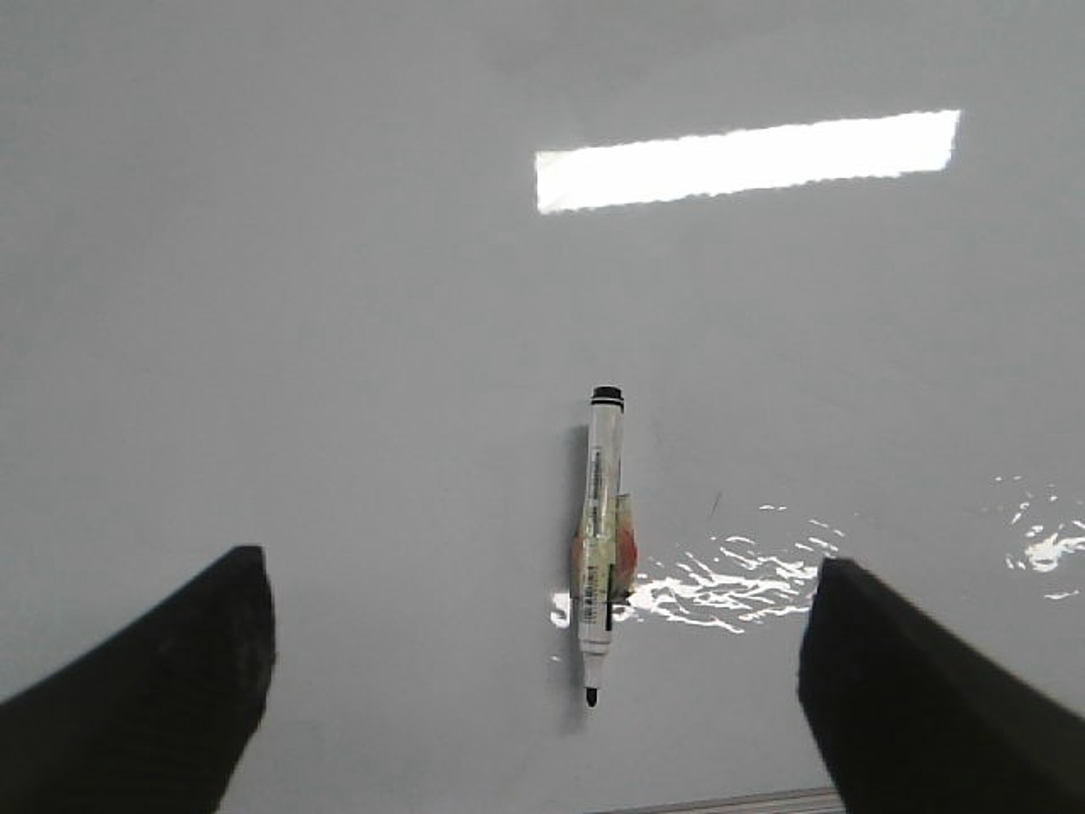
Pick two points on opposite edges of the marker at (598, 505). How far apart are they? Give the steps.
Physical size ≈ 13.7 cm
Edges: (590, 704), (604, 387)
Apparent size = √((604 − 590)² + (704 − 387)²) = 317 px
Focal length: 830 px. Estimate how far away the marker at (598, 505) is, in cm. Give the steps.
Distance = focal length × physical size / apparent size = 830 × 13.7 / 317 = 35.9 cm
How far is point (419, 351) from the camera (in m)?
0.415
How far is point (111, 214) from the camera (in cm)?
42.3
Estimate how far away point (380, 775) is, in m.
0.358
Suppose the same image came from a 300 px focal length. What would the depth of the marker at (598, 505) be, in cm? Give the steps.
Distance = focal length × physical size / apparent size = 300 × 13.7 / 317 = 13.0 cm
